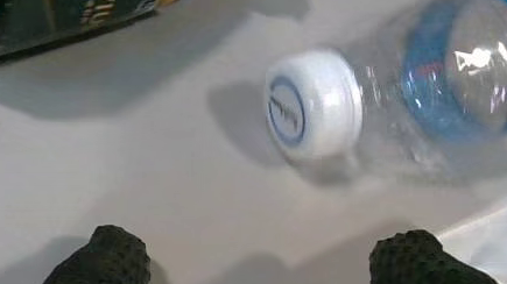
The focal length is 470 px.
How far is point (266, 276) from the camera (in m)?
0.13
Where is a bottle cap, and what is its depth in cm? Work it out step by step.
Location: (312, 105)
Edges: (296, 54), (331, 157)
Span in pixels = sqrt((331 - 296)^2 + (157 - 54)^2) = 109 px
True span: about 3.1 cm
Distance = focal length * true span / span in pixels = 470 * 3.1 / 109 = 13.4 cm
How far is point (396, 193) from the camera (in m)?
0.16
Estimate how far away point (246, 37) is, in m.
0.17
